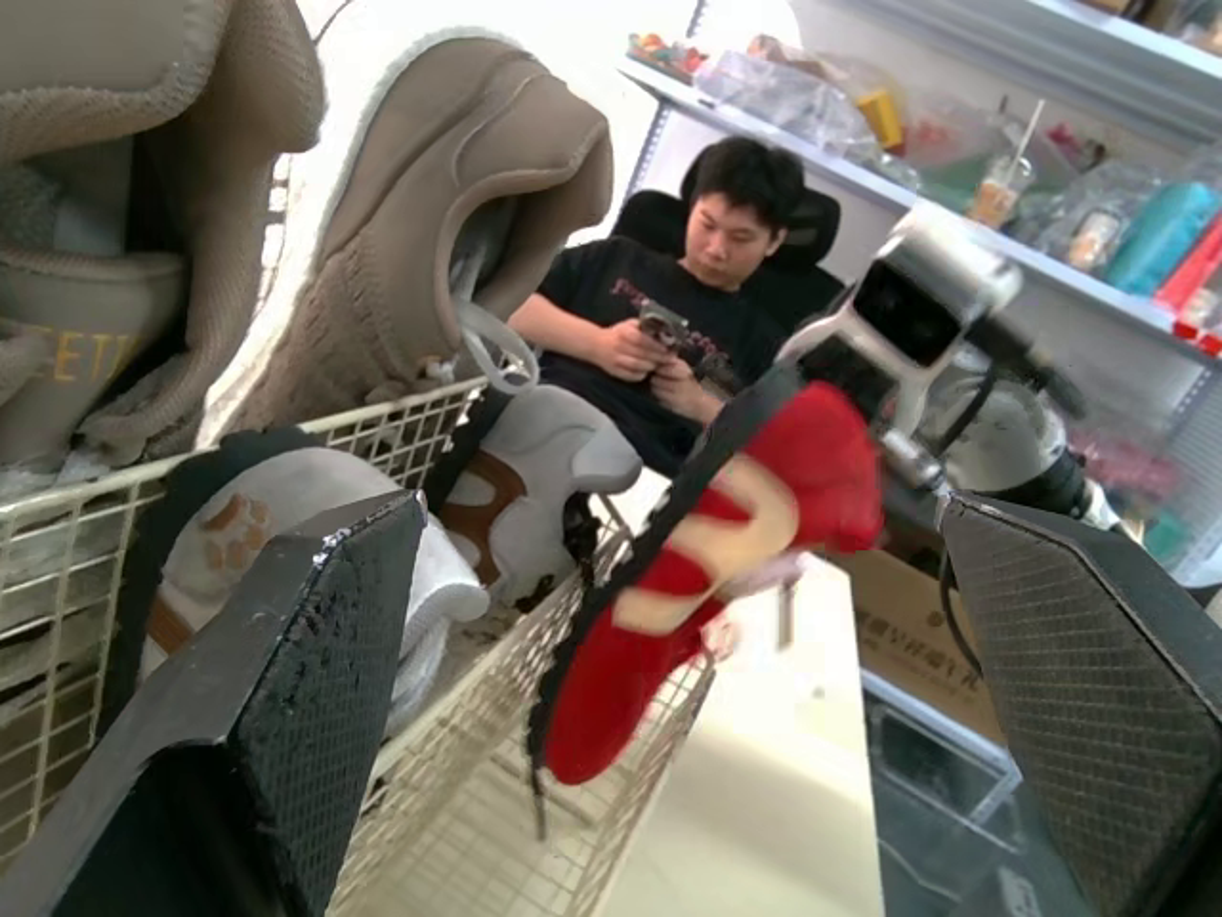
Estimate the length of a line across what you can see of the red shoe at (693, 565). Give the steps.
Physical size: about 14.5 cm
Endpoints: (540, 695), (864, 422)
Size in pixels = sqrt((864 - 540)^2 + (695 - 422)^2) = 424 px
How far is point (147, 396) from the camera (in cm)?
16.0
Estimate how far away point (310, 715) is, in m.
0.069
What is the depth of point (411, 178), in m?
0.229
